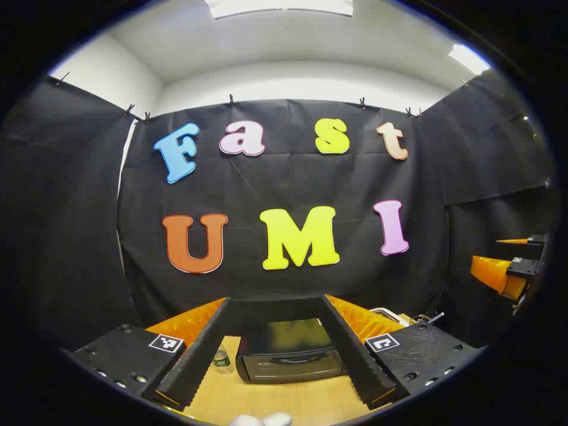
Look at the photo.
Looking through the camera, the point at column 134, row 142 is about 30.1 inches away.
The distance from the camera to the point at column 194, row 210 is 31.8 inches.
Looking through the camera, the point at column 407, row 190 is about 31.2 inches away.
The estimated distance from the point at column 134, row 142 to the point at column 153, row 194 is 16.7 inches.
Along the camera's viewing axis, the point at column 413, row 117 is 31.1 inches out.
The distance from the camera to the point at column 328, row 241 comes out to 32.3 inches.
